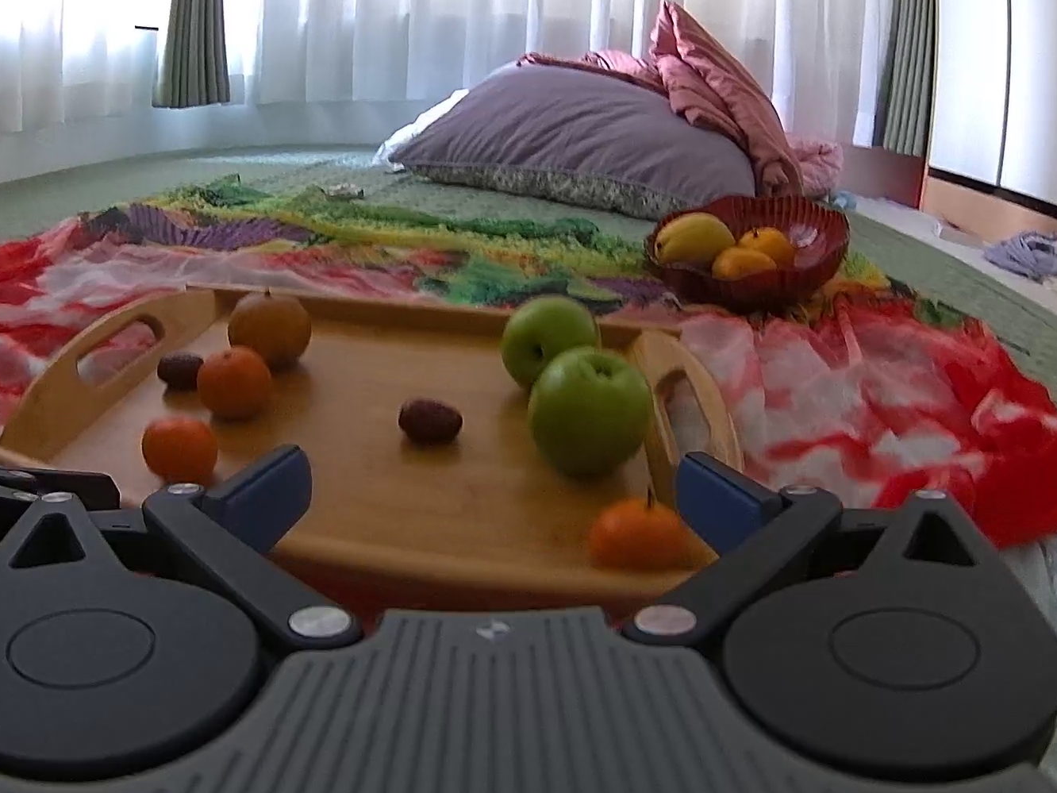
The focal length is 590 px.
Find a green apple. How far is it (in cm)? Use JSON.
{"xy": [588, 403], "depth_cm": 24.9}
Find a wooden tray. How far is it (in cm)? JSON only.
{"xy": [464, 525], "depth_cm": 23.1}
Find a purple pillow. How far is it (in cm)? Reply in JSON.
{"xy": [540, 131], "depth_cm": 99.4}
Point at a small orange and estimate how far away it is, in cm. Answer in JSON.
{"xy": [178, 446], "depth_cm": 22.4}
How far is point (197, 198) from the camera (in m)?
0.853
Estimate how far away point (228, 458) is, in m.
0.257
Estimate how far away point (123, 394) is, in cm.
29.5
